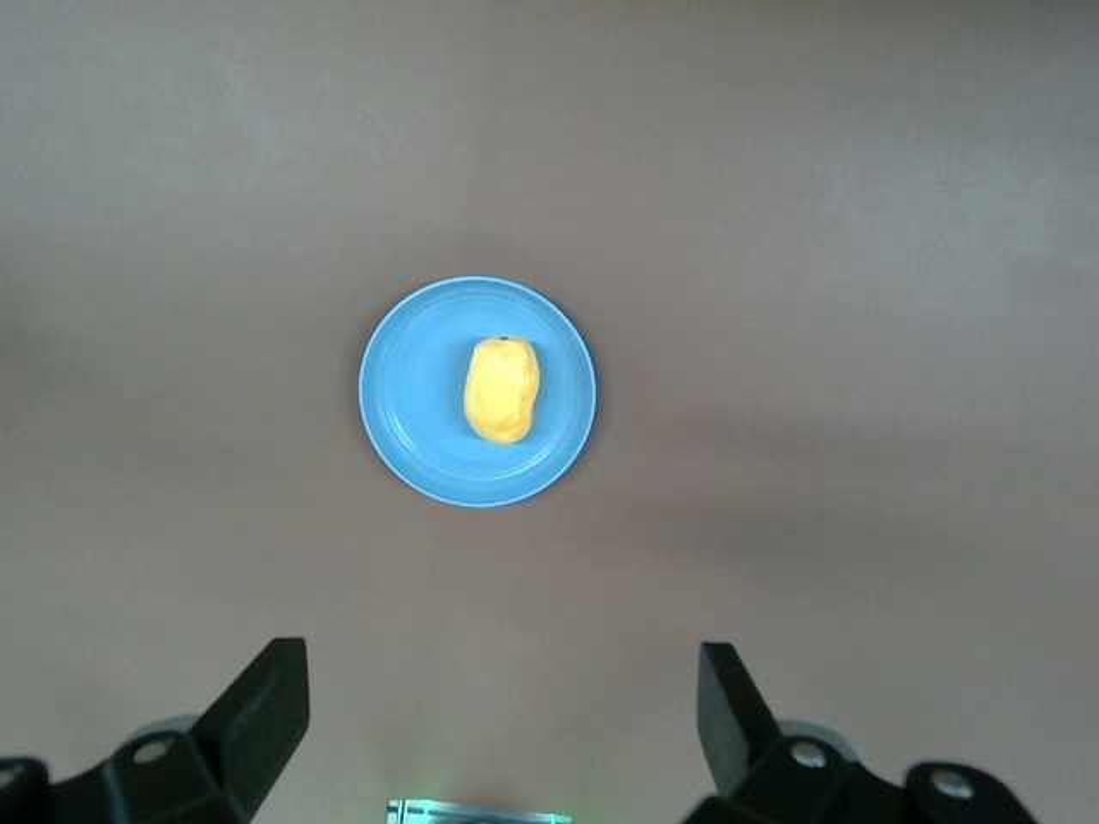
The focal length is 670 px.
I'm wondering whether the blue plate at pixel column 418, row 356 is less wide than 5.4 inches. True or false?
False.
